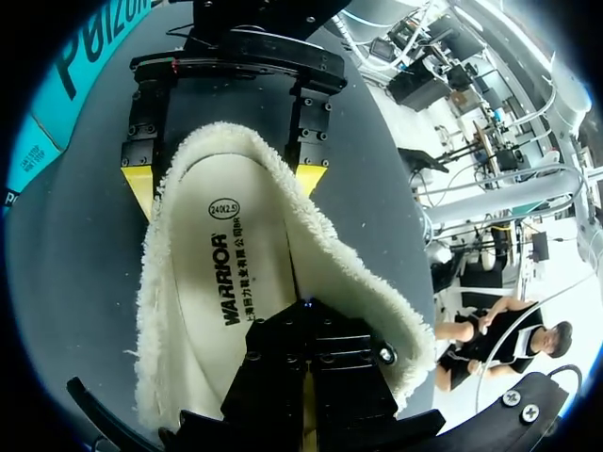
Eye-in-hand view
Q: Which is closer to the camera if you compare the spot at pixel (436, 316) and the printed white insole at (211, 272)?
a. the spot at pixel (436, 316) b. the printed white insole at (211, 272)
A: b. the printed white insole at (211, 272)
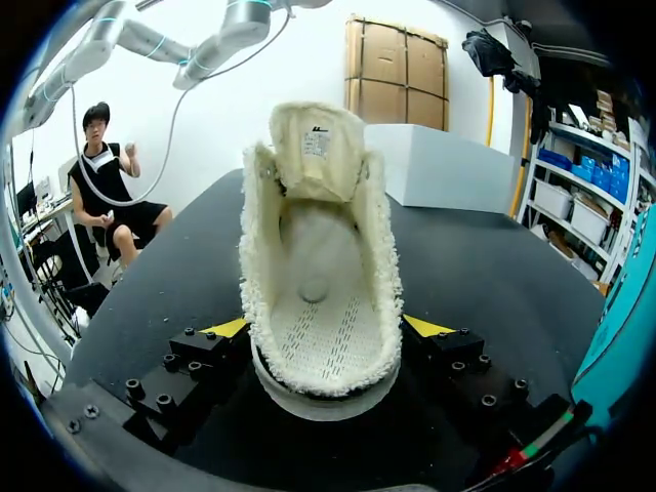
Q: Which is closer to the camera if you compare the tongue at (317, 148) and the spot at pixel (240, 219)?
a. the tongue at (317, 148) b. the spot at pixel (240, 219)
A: a. the tongue at (317, 148)
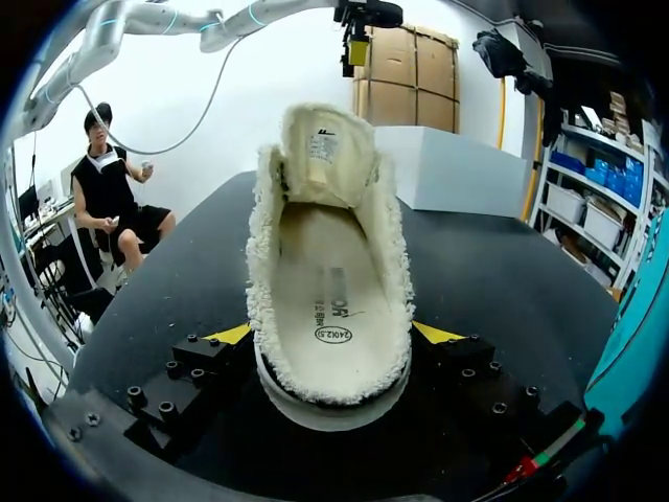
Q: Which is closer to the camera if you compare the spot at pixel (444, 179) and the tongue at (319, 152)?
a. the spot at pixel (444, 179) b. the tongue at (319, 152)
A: b. the tongue at (319, 152)
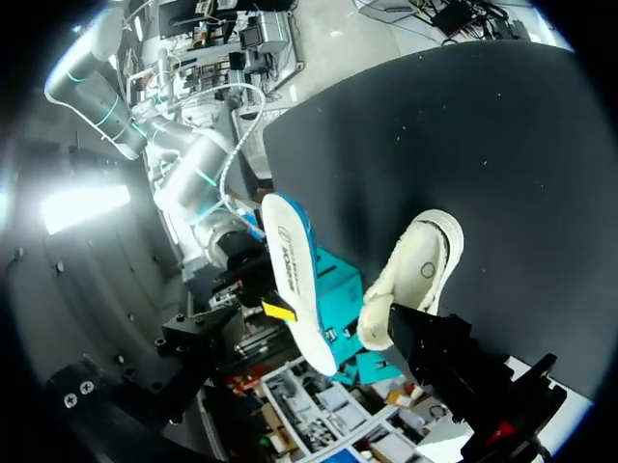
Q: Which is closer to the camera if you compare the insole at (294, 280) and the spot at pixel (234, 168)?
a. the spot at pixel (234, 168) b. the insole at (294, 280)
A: b. the insole at (294, 280)
